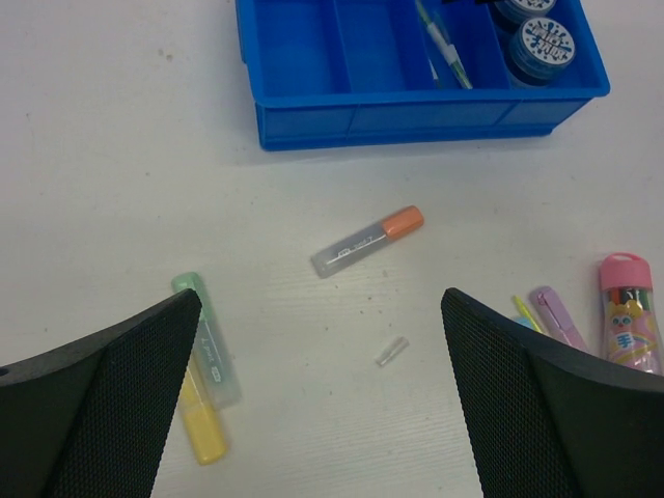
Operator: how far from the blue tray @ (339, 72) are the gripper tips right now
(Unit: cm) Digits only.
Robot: 32.4
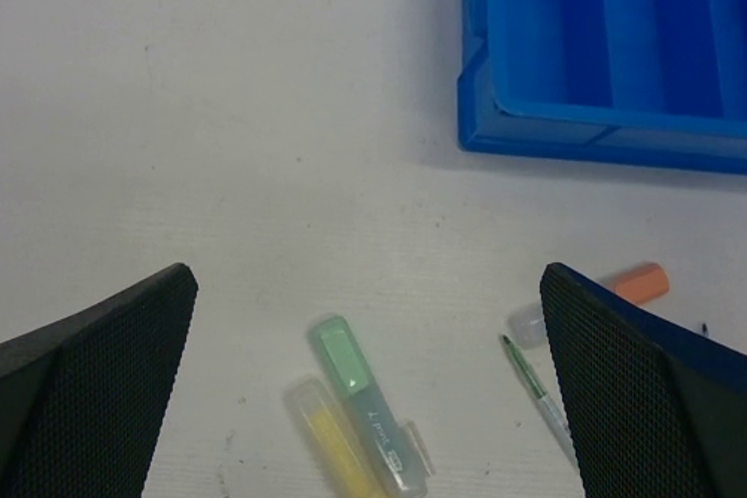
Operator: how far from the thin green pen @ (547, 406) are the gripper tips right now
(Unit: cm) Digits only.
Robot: 27.2
